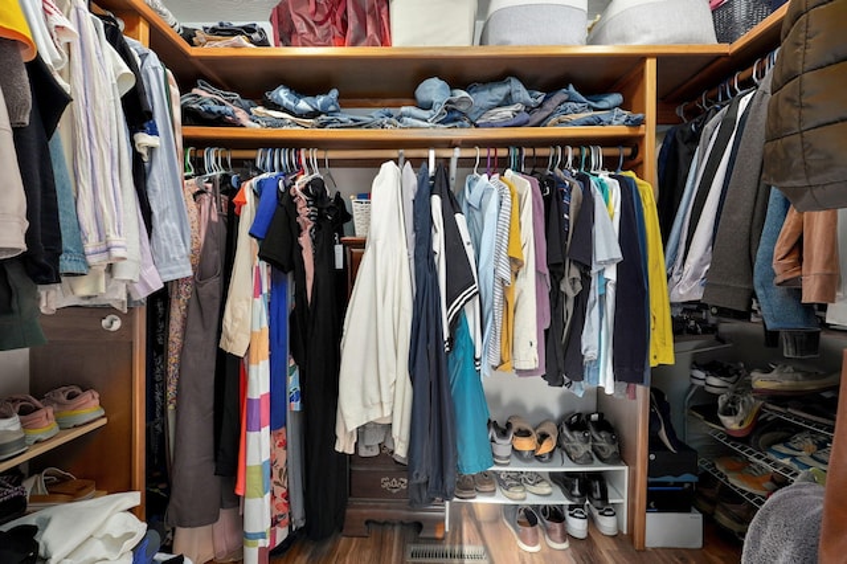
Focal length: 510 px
Q1. Pick the nearer of the sandal at (56, 489) and the wooden dresser.
A1. The sandal.

Q2. depth from camera for point (414, 356)
A2. 1.58 metres.

Q3. quick check: the white shoe shelf at (557, 495) or the athletic shoe at (793, 380) closer to cam?
A3. The athletic shoe.

Q4. Camera distance of the black sneaker at (604, 440)?
A4. 1.91 metres.

Q5. Say the depth of the closet rod at (441, 154).
A5. 1.78 metres.

Q6. Tell me how far into the scene point (113, 432) sits, measured from the camera.
A6. 1.46 metres.

Q7. Can you tell how far point (271, 283) is from the camera?
A7. 1.63 metres.

